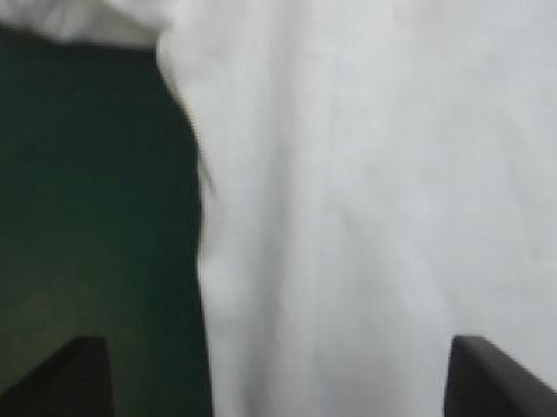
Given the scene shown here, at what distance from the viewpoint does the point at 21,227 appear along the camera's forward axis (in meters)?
0.16

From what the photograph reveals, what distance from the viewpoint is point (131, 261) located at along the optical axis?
6.29 inches

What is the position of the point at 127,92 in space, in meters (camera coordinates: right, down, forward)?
(-0.038, -0.029, 0.158)

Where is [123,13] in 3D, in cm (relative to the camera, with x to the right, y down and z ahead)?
(-3.8, -4.8, 15.7)

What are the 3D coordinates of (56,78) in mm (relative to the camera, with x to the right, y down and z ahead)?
(-55, -32, 159)

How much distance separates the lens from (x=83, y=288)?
16.0 centimetres

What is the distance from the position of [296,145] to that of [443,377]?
2.71 inches

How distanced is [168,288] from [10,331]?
4.2 cm

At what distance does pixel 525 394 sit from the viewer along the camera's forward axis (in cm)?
9.3

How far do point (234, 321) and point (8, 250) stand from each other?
0.198 feet

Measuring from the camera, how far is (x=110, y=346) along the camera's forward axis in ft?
0.53

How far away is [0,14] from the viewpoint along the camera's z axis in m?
0.16

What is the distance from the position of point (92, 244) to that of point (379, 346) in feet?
0.25

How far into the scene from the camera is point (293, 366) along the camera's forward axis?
0.518ft

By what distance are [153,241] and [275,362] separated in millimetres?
43

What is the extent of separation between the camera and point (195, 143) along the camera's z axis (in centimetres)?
15.9

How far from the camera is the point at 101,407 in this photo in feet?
0.37

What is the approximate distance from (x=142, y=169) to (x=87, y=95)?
0.075 ft
